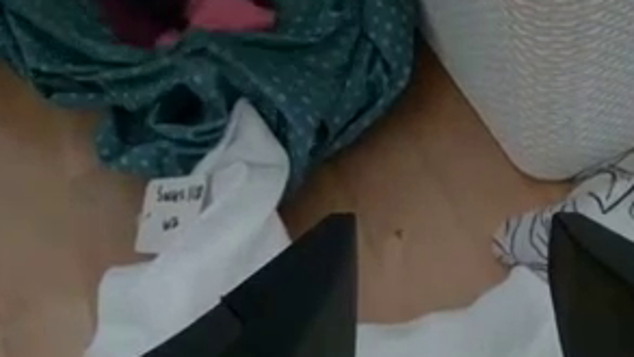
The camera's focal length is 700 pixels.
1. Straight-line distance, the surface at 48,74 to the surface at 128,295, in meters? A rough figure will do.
That's roughly 0.13 meters.
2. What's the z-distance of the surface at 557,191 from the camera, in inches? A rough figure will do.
Somewhere near 13 inches.
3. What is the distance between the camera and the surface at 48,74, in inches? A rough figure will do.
Depth: 14 inches.
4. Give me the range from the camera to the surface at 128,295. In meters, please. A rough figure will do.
It's roughly 0.31 meters from the lens.
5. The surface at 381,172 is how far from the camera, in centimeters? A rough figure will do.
Somewhere near 36 centimeters.
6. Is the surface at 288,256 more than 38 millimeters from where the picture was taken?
yes
